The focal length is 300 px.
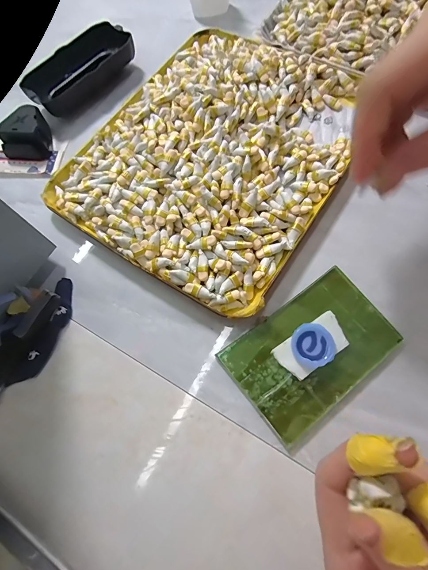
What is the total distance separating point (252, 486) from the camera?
6.98 inches

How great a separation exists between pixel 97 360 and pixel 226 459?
10.7 cm

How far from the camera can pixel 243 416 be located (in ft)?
0.617

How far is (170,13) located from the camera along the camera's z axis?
336 millimetres

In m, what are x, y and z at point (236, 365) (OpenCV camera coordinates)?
(0.015, 0.053, 0.196)

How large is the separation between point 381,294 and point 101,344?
20.1 cm

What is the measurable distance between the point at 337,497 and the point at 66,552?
0.482ft

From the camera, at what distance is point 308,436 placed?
181 mm

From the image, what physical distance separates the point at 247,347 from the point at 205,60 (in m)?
0.261

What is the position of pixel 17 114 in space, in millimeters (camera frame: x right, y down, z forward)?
(-175, -152, 266)

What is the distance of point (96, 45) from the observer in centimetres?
28.9

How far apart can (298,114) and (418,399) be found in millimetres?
238

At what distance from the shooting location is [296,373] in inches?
7.39

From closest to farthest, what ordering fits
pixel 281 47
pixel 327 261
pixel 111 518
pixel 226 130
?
pixel 111 518 → pixel 327 261 → pixel 226 130 → pixel 281 47

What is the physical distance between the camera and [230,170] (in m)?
0.220

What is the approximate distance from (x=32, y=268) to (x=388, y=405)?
0.850 ft

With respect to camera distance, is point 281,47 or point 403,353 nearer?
point 403,353

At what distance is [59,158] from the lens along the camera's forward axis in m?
0.274

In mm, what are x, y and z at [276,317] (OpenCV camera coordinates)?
(43, 22, 204)

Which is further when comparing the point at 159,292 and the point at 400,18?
the point at 400,18

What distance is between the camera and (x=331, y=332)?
193mm

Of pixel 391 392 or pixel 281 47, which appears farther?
pixel 281 47

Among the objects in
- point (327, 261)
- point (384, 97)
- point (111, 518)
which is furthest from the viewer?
point (327, 261)
